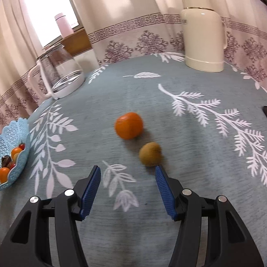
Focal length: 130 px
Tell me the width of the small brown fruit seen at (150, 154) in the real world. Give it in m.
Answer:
0.027 m
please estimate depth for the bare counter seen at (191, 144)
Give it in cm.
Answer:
14.6 cm
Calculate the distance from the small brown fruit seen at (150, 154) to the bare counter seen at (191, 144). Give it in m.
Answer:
0.058 m
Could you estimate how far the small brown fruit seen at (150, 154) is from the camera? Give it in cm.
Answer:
13.4 cm
